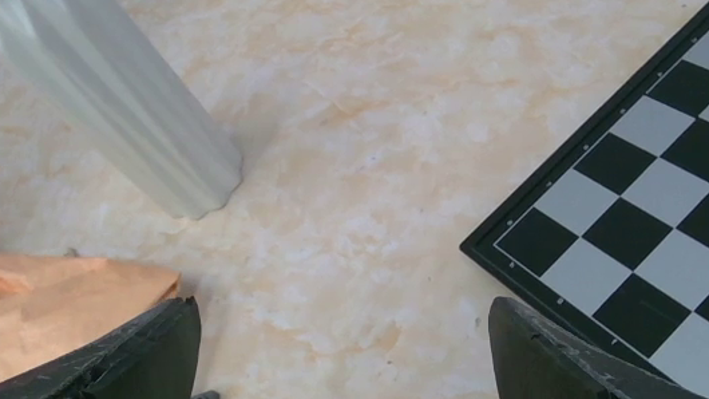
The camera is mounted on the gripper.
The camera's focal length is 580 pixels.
Q: What vertical direction in the picture is the white ribbed vase from the chessboard near 706,234, up or down? Return JSON.
A: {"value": "up"}
Q: Moving the chessboard near 706,234 toward the white ribbed vase: is that a move to the left or to the right in this view? Return JSON.
A: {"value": "left"}
Q: Would the fingertips go beyond being level with the white ribbed vase if the gripper moved 100 millimeters the way it points? Return JSON.
A: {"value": false}
